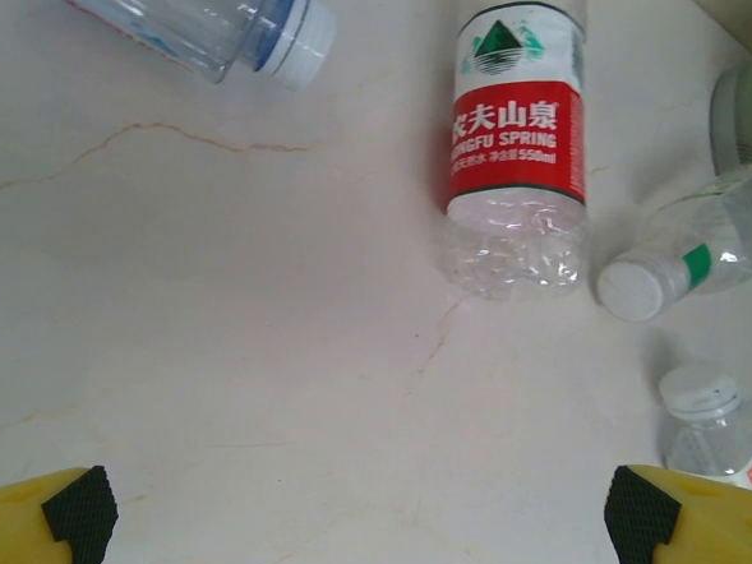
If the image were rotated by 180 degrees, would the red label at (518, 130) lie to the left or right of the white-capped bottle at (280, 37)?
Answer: left
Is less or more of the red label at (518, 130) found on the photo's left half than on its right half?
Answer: less
